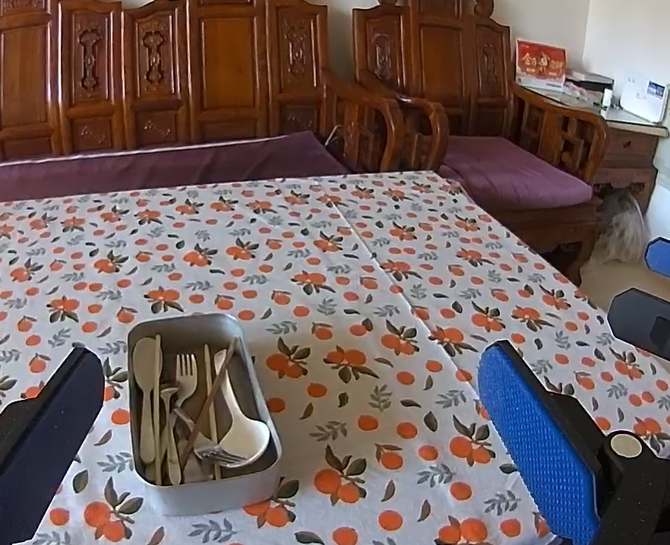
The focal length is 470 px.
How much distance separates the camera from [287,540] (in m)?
0.35

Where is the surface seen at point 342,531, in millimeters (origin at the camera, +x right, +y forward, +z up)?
(11, 359, -224)

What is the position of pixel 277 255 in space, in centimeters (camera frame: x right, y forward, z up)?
(-8.8, 71.9, 2.7)

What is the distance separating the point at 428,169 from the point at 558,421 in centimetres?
115.6

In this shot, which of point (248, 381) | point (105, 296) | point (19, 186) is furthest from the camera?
point (19, 186)

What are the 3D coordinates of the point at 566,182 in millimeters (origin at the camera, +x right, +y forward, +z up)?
(761, 1375, 273)

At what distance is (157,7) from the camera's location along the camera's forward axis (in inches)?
50.09

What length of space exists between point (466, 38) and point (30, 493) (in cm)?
192.4

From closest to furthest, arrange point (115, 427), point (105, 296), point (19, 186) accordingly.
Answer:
point (115, 427) < point (105, 296) < point (19, 186)

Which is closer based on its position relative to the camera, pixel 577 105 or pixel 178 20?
pixel 178 20

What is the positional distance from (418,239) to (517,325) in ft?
0.82

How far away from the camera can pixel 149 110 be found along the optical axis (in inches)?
54.36

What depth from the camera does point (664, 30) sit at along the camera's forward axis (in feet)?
4.73

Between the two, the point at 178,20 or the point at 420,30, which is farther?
the point at 420,30

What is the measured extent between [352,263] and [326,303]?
10.9 centimetres

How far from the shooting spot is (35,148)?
1287mm

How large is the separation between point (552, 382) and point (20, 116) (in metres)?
1.62

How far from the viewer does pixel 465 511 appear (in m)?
0.38

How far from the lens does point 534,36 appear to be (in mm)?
1797

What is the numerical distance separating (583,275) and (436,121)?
39.34 inches

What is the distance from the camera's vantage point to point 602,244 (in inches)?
69.12

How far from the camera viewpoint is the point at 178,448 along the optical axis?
15.54 inches

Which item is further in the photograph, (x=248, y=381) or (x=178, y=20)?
(x=178, y=20)
